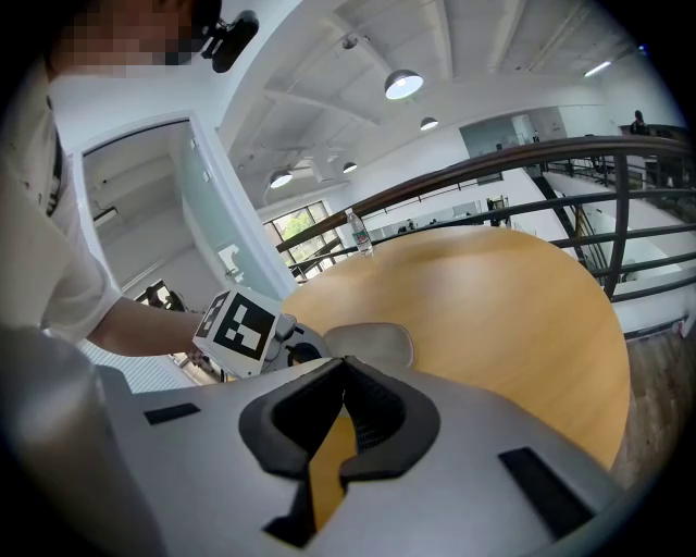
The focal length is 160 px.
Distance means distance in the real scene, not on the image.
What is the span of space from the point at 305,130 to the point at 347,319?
15.733ft

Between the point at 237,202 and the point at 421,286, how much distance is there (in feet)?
4.28

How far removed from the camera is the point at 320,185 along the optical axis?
4.99 meters

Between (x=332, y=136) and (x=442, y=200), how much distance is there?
3.91 metres

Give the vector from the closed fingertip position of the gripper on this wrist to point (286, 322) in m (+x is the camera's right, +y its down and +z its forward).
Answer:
(-0.066, 0.007, 0.083)

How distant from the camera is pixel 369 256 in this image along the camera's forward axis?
733mm

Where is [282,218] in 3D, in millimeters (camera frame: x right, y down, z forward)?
(-2004, -1725, 4802)

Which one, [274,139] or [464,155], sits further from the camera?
[464,155]

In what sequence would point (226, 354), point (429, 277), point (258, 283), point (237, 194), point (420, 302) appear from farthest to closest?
point (258, 283) → point (237, 194) → point (429, 277) → point (420, 302) → point (226, 354)

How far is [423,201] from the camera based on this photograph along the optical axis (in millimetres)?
4798

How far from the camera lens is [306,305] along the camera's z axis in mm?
596

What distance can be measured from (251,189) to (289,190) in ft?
3.61

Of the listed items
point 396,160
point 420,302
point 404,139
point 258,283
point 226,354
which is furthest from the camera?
point 396,160

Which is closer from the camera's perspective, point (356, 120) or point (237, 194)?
point (237, 194)

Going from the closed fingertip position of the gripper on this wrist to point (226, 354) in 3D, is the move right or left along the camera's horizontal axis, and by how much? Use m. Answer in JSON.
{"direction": "left", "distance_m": 0.103}

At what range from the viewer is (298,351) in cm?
21.6

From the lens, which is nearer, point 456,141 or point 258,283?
point 258,283

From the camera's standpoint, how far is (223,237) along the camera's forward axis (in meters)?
1.28

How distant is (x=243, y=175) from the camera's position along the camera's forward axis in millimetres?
3253

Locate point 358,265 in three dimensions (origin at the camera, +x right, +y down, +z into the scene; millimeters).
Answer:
(50, -31, 687)

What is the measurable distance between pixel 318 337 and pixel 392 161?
6037mm

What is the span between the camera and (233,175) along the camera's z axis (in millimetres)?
1006

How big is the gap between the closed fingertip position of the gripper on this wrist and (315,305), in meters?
0.46

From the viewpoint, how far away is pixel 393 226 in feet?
17.94

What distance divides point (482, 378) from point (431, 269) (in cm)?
29.8

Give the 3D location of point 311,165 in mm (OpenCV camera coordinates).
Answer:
(-840, -2593, 3514)

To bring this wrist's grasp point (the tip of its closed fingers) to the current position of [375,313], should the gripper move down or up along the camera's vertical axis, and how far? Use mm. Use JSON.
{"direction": "down", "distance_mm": 40}
